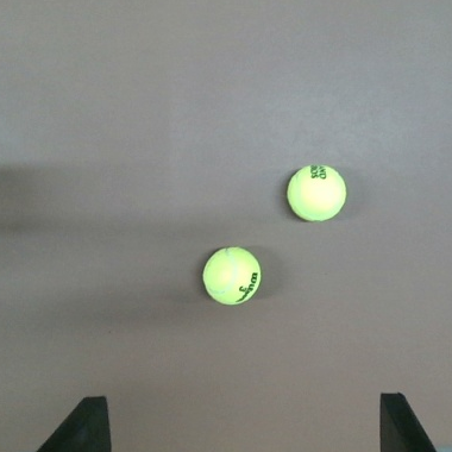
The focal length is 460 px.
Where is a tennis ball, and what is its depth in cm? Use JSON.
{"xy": [231, 271], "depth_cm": 52.3}
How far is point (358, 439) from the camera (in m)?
0.62
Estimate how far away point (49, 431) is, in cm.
60.6
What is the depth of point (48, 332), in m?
0.59
